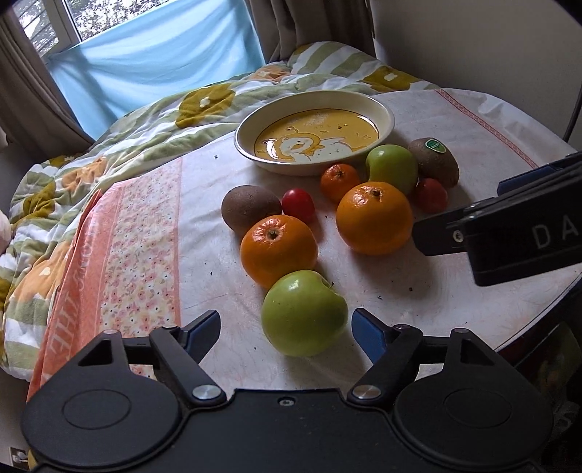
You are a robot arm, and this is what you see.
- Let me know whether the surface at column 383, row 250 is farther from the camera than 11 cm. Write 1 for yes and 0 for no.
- 1
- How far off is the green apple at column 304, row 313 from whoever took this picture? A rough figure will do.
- Around 16 cm
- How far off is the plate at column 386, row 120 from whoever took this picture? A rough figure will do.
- Around 29 cm
